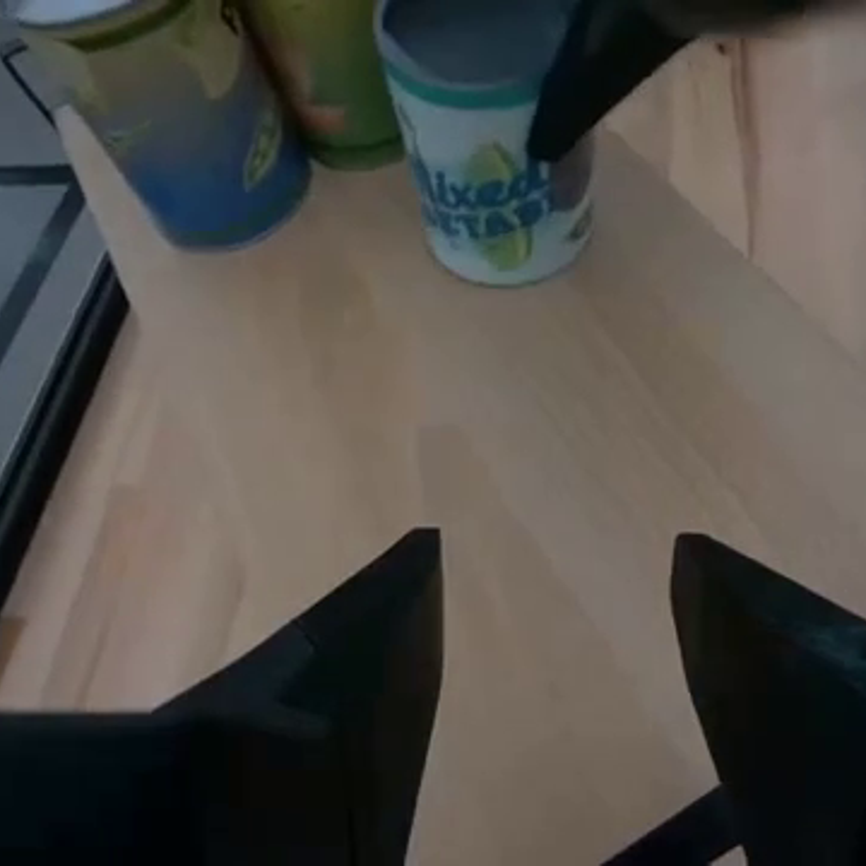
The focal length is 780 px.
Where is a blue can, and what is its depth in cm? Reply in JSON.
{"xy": [152, 58], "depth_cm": 23.6}
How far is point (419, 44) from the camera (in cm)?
21.1
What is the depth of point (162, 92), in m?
0.25
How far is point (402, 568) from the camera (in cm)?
9.0
